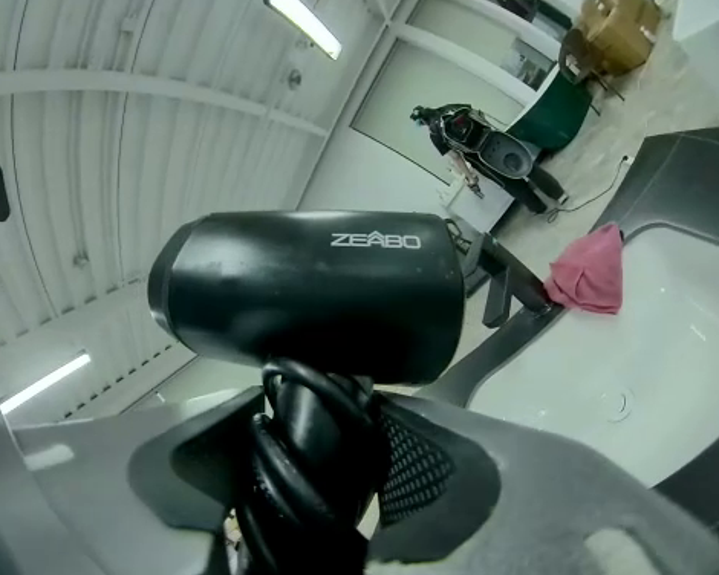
<question>Which of the surface at (107, 346) and the point at pixel (312, 433) is at the greater distance from the camera?</question>
<answer>surface at (107, 346)</answer>
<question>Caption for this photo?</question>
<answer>Pink cloth on a basin's edge</answer>
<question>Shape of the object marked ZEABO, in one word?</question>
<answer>Cylinder</answer>
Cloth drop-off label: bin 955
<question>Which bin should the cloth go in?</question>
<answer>The cloth should go in bin 955.</answer>
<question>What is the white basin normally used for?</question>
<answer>It is normally used to hold water for washing.</answer>
<question>Is the gap between the camera and the surface at (309, 176) smaller than 1 meter? Yes or no?</question>
<answer>no</answer>
<question>What's the straight distance from the point at pixel (312, 433) over to the surface at (384, 103), in m? Leave out the unit.</question>
<answer>3.89</answer>
